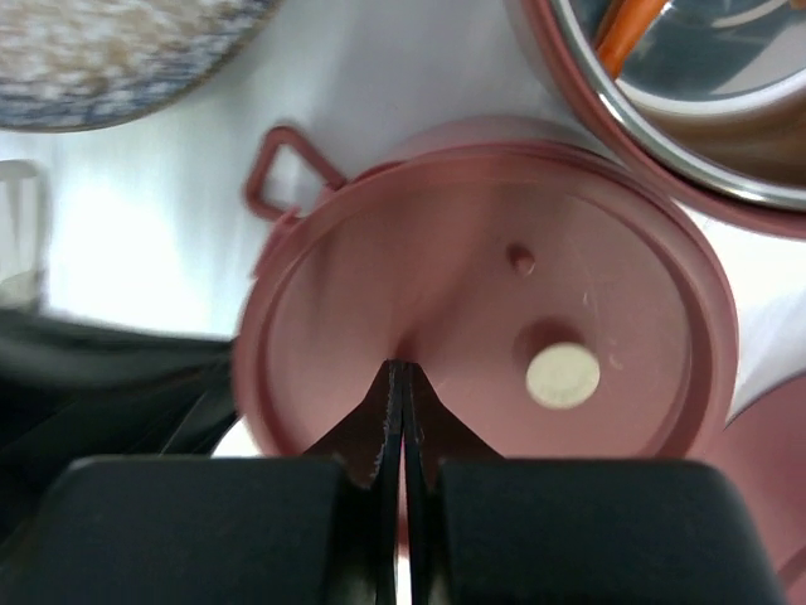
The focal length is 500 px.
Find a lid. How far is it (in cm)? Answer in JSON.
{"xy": [558, 301], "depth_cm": 14.4}
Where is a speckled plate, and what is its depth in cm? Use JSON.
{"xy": [85, 63], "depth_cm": 17.8}
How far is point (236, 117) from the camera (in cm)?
19.2
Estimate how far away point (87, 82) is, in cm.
17.9
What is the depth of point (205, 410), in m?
0.147
